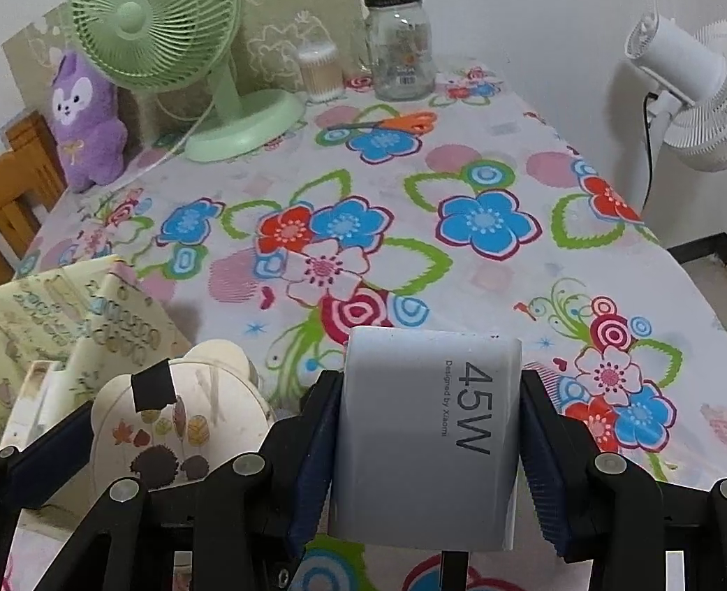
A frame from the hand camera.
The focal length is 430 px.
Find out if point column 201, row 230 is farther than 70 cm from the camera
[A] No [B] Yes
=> A
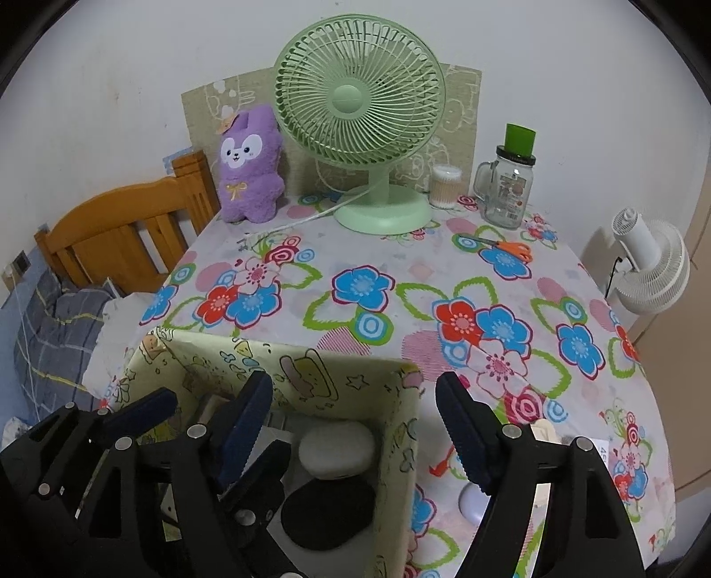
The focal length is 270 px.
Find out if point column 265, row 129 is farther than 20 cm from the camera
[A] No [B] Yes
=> B
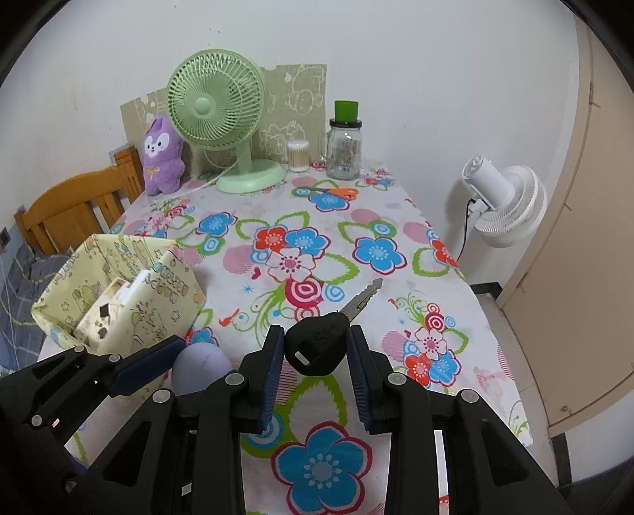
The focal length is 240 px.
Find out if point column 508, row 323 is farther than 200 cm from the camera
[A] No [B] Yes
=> A
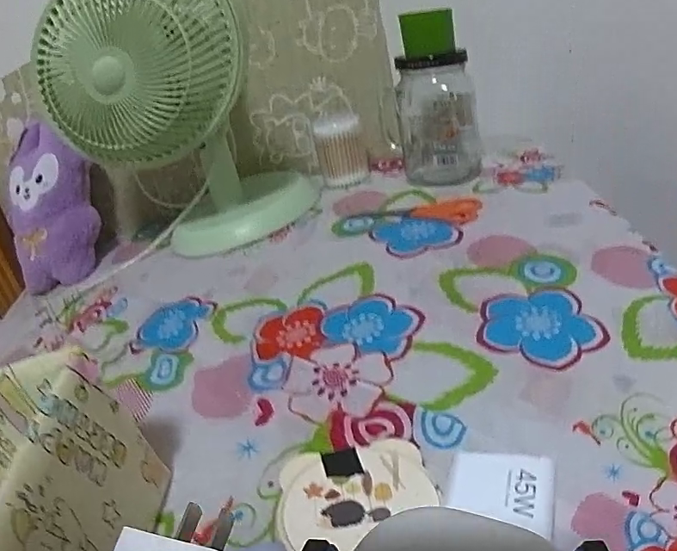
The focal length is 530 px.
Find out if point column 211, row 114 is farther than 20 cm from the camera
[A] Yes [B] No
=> A
